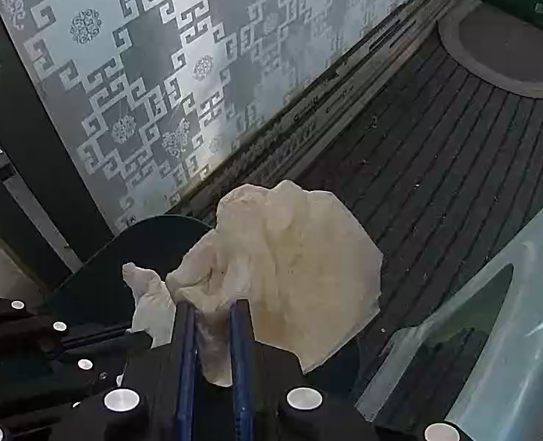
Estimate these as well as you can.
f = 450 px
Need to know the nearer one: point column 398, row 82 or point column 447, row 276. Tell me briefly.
Point column 447, row 276, I think.
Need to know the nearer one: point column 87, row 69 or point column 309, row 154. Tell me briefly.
Point column 87, row 69, I think.
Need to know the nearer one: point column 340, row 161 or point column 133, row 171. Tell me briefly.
Point column 133, row 171, I think.
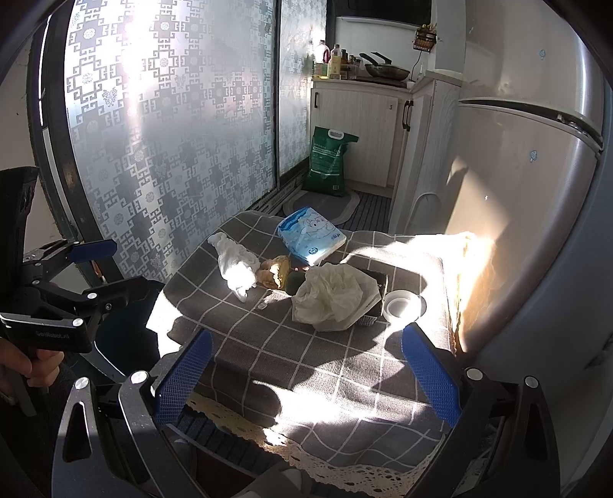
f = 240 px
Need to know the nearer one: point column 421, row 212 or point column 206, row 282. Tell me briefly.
Point column 206, row 282, I think.
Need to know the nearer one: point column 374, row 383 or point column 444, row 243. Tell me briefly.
Point column 374, row 383, I think.
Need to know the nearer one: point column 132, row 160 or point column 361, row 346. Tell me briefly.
Point column 361, row 346, I think.
